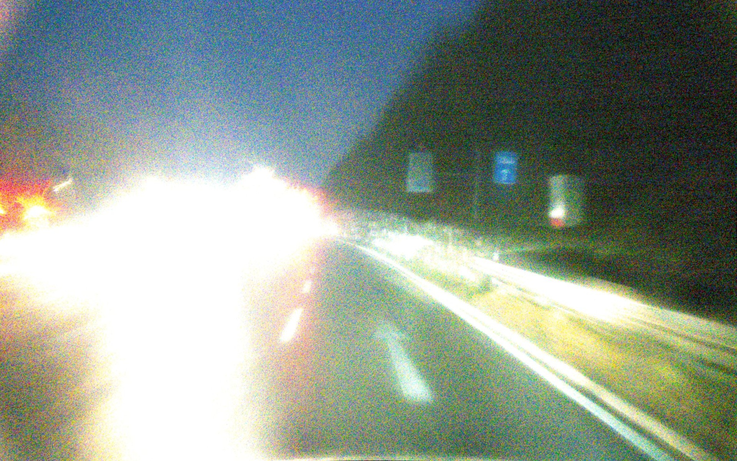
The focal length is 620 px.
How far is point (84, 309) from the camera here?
10.9m

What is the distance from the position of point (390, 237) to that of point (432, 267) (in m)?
5.45

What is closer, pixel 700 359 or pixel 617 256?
pixel 700 359

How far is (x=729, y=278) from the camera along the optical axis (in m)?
7.55

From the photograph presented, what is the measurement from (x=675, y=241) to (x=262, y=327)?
21.1 ft

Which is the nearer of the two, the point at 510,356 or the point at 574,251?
the point at 510,356

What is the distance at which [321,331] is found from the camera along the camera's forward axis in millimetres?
8823

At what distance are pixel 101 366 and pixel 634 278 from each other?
7.68 m

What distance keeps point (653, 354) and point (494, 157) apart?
7.59 metres

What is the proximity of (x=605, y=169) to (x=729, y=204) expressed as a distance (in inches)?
335

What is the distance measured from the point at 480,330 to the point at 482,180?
4.73 m

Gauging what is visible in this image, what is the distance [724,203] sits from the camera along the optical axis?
328 inches

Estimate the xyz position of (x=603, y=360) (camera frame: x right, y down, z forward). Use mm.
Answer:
(2210, 1228, 5983)

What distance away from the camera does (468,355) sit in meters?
7.22

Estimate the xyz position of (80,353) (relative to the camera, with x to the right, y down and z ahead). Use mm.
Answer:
(-3411, 1400, 7198)

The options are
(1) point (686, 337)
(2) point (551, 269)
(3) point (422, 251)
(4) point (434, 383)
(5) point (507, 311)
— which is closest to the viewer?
(1) point (686, 337)

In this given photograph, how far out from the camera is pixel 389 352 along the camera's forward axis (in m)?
7.67

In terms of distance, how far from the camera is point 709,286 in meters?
7.86

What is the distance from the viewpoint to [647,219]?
1095 cm

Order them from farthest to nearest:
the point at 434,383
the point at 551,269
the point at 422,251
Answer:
the point at 422,251, the point at 551,269, the point at 434,383

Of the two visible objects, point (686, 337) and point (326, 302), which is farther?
point (326, 302)

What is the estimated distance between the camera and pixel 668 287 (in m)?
8.65

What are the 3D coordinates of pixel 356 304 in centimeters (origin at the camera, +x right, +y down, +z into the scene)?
(-33, 140, 1170)
